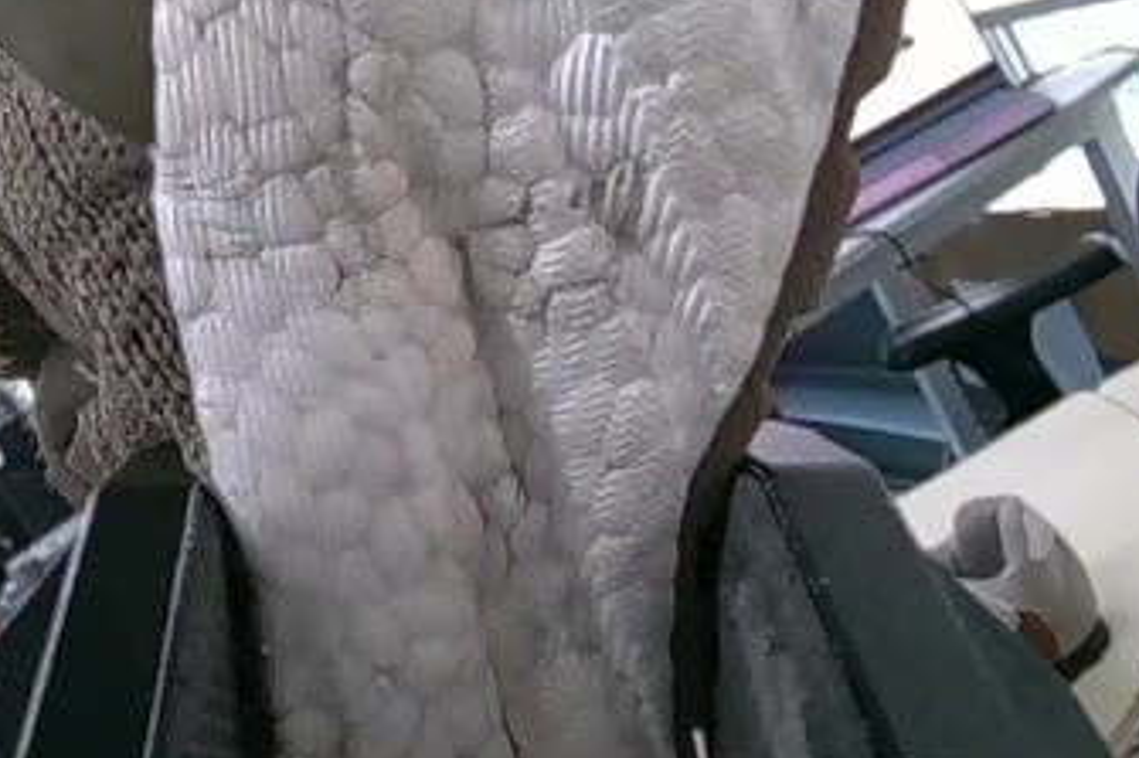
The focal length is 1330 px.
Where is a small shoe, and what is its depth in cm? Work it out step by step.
Position in the image: (1008, 559)
Opposite edges: (961, 512), (1104, 647)
Apparent span = sqrt((1104 - 961)**2 + (647 - 512)**2) = 197 px
Physical span ~ 7.2 cm
Depth = focal length * physical span / apparent span = 1330 * 7.2 / 197 = 48.6 cm
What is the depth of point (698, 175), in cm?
7.7
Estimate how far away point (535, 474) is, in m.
0.083
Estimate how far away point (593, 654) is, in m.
0.086
